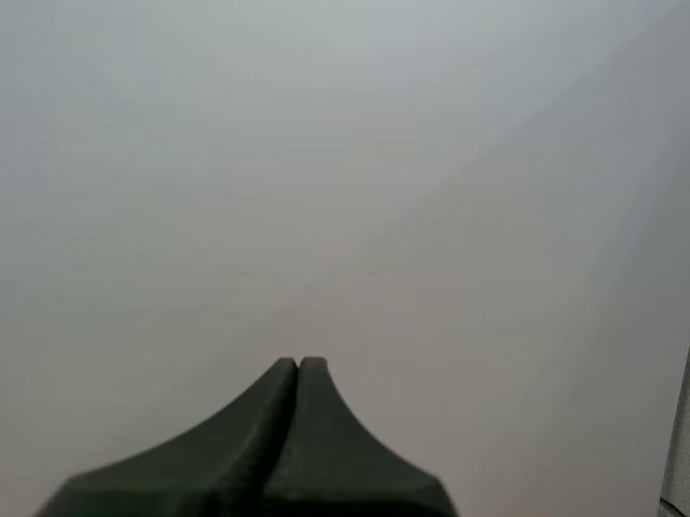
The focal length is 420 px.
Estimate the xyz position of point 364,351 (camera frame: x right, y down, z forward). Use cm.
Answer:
(1.8, 9.1, 42.7)

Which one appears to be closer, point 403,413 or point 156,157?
point 156,157

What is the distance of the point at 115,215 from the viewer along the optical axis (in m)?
0.38

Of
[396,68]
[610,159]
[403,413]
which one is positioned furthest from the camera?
[403,413]

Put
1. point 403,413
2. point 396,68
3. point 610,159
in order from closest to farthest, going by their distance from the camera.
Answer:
point 396,68
point 610,159
point 403,413

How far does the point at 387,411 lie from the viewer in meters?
0.45

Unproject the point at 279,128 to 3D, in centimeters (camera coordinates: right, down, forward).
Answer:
(-6.0, -11.9, 37.0)

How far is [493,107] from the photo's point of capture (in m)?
0.37

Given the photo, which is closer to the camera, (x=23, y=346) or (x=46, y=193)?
(x=46, y=193)

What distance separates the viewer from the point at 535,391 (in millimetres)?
448

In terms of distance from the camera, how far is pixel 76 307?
401 mm

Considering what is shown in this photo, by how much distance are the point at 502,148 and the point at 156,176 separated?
1.038 ft

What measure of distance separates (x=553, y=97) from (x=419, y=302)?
224 mm

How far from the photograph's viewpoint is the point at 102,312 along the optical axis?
404mm

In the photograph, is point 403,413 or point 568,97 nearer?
point 568,97

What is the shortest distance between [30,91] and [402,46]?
0.32 m

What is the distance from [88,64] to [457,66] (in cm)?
31.5

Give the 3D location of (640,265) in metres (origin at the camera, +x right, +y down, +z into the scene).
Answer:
(0.298, 0.003, 0.420)

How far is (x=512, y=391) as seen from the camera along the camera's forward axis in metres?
0.45

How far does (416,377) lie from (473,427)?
3.58 inches

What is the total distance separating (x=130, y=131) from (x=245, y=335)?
214 millimetres

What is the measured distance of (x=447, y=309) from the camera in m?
0.42

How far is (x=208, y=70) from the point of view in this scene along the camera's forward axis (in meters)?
0.35
